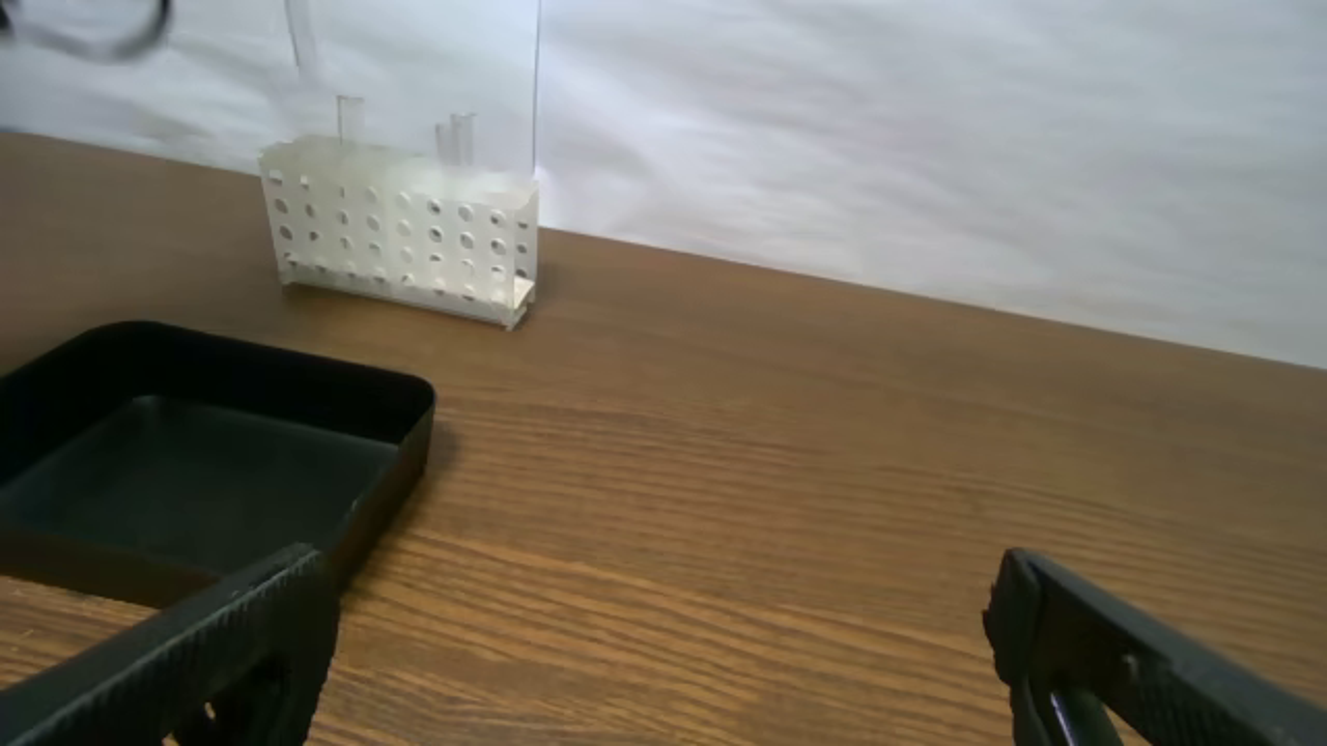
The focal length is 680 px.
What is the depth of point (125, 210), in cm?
56.4
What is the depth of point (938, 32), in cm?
51.3
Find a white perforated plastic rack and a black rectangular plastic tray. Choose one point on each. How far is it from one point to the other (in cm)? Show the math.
White perforated plastic rack: at (403, 226), depth ≈ 46.2 cm
Black rectangular plastic tray: at (204, 448), depth ≈ 34.7 cm
Difference in the image plane ≈ 15.2 cm
Depth difference = 46.2 - 34.7 = 11.5 cm
Total distance = √(difference in the image plane² + depth difference²) = √(15.2² + 11.5²) = 19.1 cm
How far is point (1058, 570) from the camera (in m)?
0.09
